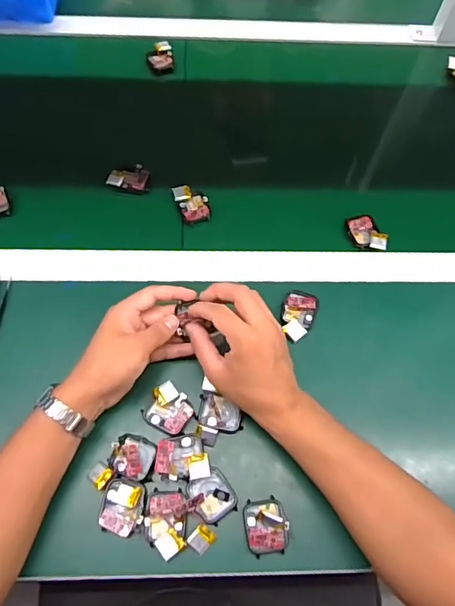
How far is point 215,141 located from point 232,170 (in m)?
0.089

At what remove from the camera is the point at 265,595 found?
61.2cm

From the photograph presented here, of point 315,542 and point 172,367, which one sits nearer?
point 315,542

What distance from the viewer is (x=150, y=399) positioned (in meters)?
0.470

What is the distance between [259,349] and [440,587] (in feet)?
0.741

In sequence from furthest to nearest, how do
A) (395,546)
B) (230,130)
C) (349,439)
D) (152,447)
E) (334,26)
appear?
1. (230,130)
2. (334,26)
3. (152,447)
4. (349,439)
5. (395,546)

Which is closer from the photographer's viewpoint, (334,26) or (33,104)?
(334,26)

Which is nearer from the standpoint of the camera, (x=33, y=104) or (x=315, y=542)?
(x=315, y=542)

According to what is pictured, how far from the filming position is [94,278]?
0.539 m

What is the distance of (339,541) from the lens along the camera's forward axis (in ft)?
1.366

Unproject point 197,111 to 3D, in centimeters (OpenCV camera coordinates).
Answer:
(-7.9, -50.2, 121.2)

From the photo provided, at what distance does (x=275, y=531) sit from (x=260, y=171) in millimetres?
948

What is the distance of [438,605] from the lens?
34.8cm

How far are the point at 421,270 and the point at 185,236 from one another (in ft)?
0.935

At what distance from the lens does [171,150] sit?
126.0cm

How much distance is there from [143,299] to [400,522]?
29.5 centimetres

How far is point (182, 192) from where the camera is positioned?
1.879ft

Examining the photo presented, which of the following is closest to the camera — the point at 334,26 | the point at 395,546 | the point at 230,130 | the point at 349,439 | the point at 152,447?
the point at 395,546

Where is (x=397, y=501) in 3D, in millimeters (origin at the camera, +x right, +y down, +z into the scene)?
(139, 162, 377)

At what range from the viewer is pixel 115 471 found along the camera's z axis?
1.434 feet

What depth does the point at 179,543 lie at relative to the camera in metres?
0.407

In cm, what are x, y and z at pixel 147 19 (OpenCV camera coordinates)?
(-12.6, -44.5, 72.8)

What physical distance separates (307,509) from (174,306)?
0.768ft
